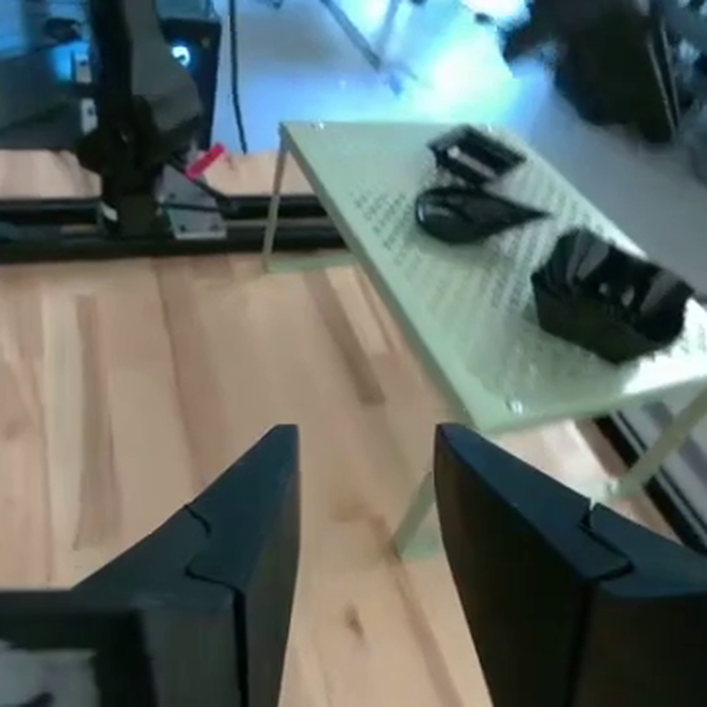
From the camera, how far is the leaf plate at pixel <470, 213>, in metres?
The depth is 0.445 m.
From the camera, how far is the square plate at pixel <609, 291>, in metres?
The depth is 0.396 m.
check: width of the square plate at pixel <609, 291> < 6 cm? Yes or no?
No
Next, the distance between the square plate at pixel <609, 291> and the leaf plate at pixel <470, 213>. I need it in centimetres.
The distance is about 10.8 cm.
